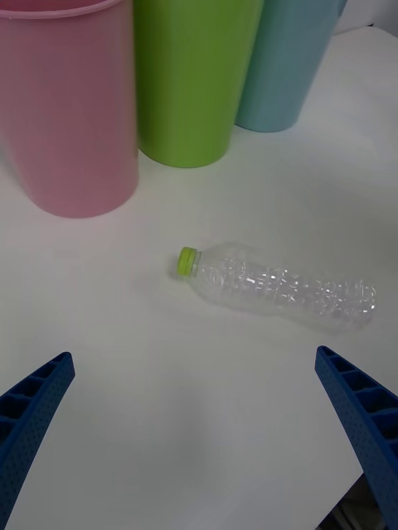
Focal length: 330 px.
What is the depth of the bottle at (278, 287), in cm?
37.3
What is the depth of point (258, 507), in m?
0.26
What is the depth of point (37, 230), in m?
0.39
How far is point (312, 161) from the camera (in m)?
0.51
